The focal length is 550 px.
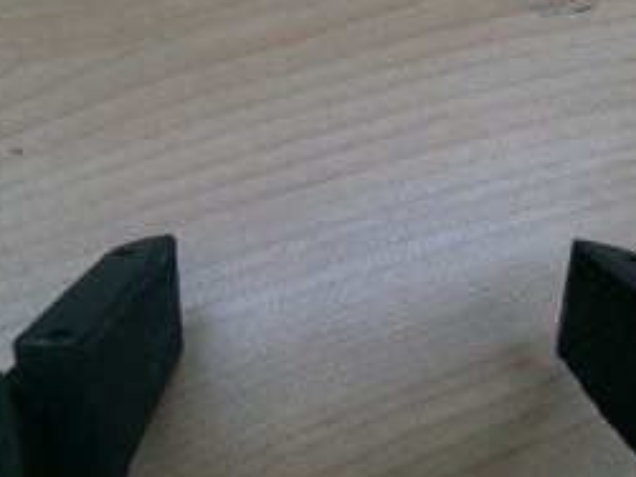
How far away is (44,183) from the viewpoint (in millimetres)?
120

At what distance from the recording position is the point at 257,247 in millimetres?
116

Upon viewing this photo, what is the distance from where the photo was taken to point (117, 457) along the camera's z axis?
0.07m

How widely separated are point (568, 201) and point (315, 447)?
0.08 metres

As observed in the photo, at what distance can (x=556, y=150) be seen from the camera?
0.13 m

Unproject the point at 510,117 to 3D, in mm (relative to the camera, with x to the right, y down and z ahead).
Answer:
(48, -30, 137)

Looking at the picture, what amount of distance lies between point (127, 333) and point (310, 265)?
5.0cm

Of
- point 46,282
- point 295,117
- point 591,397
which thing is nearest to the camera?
point 591,397

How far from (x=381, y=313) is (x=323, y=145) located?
0.04 metres

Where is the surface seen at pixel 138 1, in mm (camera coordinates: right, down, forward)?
(-49, -65, 149)

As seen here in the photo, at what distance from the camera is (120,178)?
122 millimetres

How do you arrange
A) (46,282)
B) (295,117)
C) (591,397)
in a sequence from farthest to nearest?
(295,117)
(46,282)
(591,397)

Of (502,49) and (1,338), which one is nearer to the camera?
(1,338)

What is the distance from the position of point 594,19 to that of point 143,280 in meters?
0.15

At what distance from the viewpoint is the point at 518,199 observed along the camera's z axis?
4.93 inches

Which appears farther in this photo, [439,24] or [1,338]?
[439,24]

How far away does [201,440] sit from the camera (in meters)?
0.10

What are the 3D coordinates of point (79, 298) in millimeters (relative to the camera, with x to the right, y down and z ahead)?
(-30, 8, 70)

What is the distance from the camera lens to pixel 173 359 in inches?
3.82

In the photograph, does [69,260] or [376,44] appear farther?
[376,44]

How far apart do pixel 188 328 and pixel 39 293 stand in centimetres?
3.1

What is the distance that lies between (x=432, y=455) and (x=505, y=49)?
107mm

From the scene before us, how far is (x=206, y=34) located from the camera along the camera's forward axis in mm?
145
